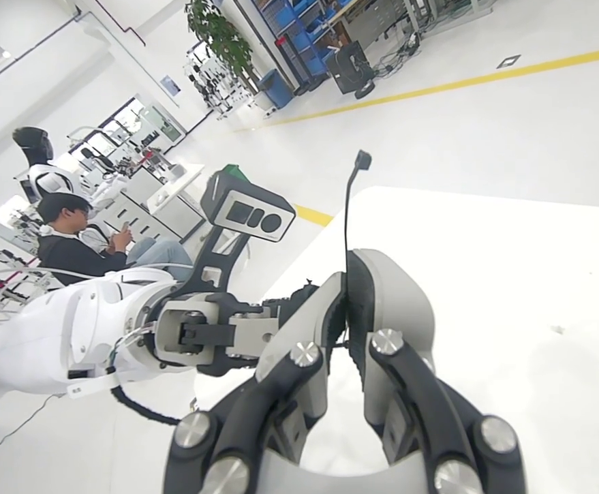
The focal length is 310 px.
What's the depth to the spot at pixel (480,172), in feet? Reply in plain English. Looks like 4.9 feet.
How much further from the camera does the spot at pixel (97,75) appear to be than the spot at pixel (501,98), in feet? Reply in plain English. Something like 12.1 feet.
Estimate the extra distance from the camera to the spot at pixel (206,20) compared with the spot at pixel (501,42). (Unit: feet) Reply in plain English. It's 7.7 feet farther away.
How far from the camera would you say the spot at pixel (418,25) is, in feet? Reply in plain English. The depth is 11.4 feet.
